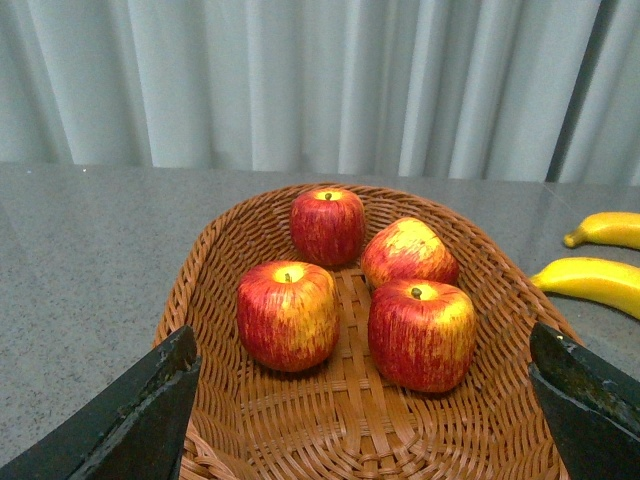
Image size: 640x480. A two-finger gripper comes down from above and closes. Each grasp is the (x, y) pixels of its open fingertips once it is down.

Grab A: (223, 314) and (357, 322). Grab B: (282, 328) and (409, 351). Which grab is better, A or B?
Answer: A

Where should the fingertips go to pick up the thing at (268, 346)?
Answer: [[223, 318], [354, 314]]

